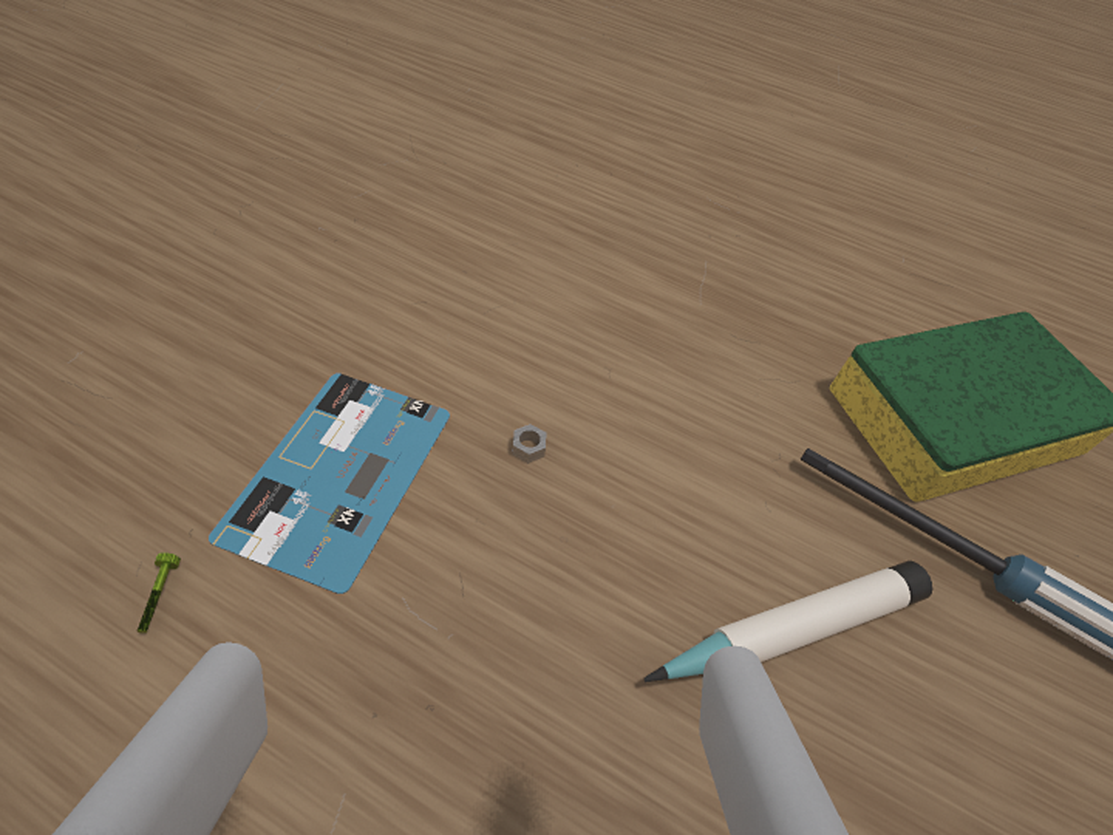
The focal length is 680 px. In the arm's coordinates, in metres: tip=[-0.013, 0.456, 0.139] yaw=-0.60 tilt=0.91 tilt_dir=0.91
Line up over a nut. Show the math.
Nut: pixel (534, 436)
Where the gripper would land if lowered vertically: (478, 797)
Error right in the image ~ 0.013 m
Error up in the image ~ 0.128 m
Image right, in the arm's axes = (cos(yaw), sin(yaw)) = (cos(-0.60), sin(-0.60)) = (0.825, -0.565)
Image up, in the arm's axes = (-sin(yaw), cos(yaw)) = (0.565, 0.825)
Move = error right * image right + error up * image up = 0.013 * (0.825, -0.565) + 0.128 * (0.565, 0.825) = (0.083, 0.098) m
New position = tip + move = (-0.013, 0.456) + (0.083, 0.098) = (0.070, 0.554) m
Distance to move = sqrt(0.083**2 + 0.098**2) = 0.128 m
Lined up to begin with (within 0.02 m)? 0.128 >= 0.02, so no
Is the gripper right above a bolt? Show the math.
Bolt: pixel (152, 603)
Where the gripper would land if lowered vertically: (478, 797)
Error right in the image ~ -0.107 m
Error up in the image ~ 0.052 m
Image right, in the arm's axes = (cos(yaw), sin(yaw)) = (cos(-0.60), sin(-0.60)) = (0.825, -0.565)
Image up, in the arm's axes = (-sin(yaw), cos(yaw)) = (0.565, 0.825)
Move = error right * image right + error up * image up = -0.107 * (0.825, -0.565) + 0.052 * (0.565, 0.825) = (-0.059, 0.103) m
New position = tip + move = (-0.013, 0.456) + (-0.059, 0.103) = (-0.072, 0.559) m
Distance to move = sqrt((-0.059)**2 + 0.103**2) = 0.119 m
Lined up (within 0.02 m)? 0.119 >= 0.02, so no
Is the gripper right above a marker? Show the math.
Marker: pixel (809, 619)
Where the gripper would land if lowered vertically: (478, 797)
Error right in the image ~ 0.106 m
Error up in the image ~ 0.052 m
Image right, in the arm's axes = (cos(yaw), sin(yaw)) = (cos(-0.60), sin(-0.60)) = (0.825, -0.565)
Image up, in the arm's axes = (-sin(yaw), cos(yaw)) = (0.565, 0.825)
Move = error right * image right + error up * image up = 0.106 * (0.825, -0.565) + 0.052 * (0.565, 0.825) = (0.117, -0.017) m
New position = tip + move = (-0.013, 0.456) + (0.117, -0.017) = (0.104, 0.439) m
Distance to move = sqrt(0.117**2 + (-0.017)**2) = 0.118 m
Lined up (within 0.02 m)? 0.118 >= 0.02, so no
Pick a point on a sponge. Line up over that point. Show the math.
Sponge: pixel (973, 402)
Where the gripper would land if lowered vertically: (478, 797)
Error right in the image ~ 0.189 m
Error up in the image ~ 0.139 m
Image right, in the arm's axes = (cos(yaw), sin(yaw)) = (cos(-0.60), sin(-0.60)) = (0.825, -0.565)
Image up, in the arm's axes = (-sin(yaw), cos(yaw)) = (0.565, 0.825)
Move = error right * image right + error up * image up = 0.189 * (0.825, -0.565) + 0.139 * (0.565, 0.825) = (0.234, 0.008) m
New position = tip + move = (-0.013, 0.456) + (0.234, 0.008) = (0.221, 0.464) m
Distance to move = sqrt(0.234**2 + 0.008**2) = 0.234 m
Lined up to begin with (within 0.02 m)? 0.234 >= 0.02, so no
